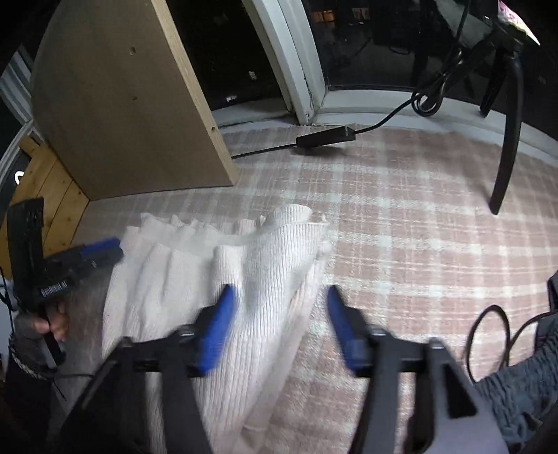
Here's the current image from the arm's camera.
Input: How far into the scene is the surface at (x=368, y=133), counting from the camera?
Output: 21.4 centimetres
Input: At what distance from the camera does the surface at (x=304, y=118) appear?
Output: 25.0 centimetres
Input: Quick check: how far is the surface at (x=235, y=121) from the surface at (x=368, y=133)?
Output: 20.2 centimetres
Input: Quick check: how far is the surface at (x=446, y=337) from the surface at (x=386, y=165)?
Output: 16.4 centimetres
Input: Compare the depth of the surface at (x=366, y=226) and the surface at (x=321, y=378). Which is farther?
Output: the surface at (x=366, y=226)
